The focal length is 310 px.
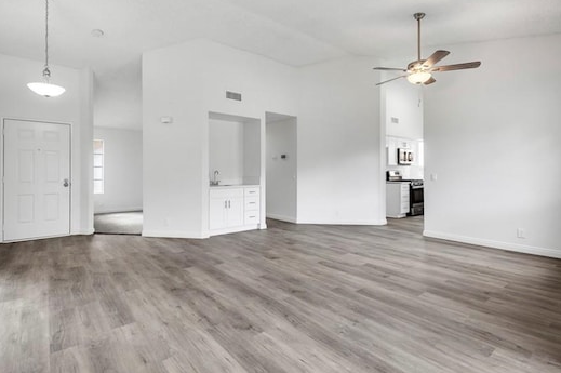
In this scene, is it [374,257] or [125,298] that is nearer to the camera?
[125,298]

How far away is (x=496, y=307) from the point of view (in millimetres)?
2824

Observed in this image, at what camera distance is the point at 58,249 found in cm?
449

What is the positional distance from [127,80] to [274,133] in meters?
3.49

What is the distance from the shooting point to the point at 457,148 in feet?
17.2

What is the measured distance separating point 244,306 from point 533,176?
445 centimetres

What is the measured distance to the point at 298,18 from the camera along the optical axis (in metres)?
4.43

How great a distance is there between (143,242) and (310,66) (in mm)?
4873

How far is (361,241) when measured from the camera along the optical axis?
5200 millimetres

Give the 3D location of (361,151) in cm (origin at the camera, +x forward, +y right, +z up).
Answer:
(654, 165, 72)

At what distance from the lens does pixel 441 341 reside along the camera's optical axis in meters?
2.24

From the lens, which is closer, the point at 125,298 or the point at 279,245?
the point at 125,298

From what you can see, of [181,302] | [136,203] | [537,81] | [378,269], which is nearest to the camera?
[181,302]

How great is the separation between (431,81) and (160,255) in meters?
4.51

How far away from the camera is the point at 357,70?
6473 millimetres

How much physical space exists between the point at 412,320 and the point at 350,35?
4365mm

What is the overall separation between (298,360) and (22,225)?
17.8 feet

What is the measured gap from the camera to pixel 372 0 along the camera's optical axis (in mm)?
3930

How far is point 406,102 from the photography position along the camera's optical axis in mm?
9200

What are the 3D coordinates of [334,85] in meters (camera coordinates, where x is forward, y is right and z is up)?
(6.62, 1.13, 2.14)

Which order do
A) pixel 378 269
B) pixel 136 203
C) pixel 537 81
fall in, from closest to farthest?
pixel 378 269
pixel 537 81
pixel 136 203

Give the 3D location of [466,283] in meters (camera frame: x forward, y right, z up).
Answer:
(3.39, 1.88, -0.99)

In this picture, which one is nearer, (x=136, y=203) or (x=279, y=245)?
(x=279, y=245)
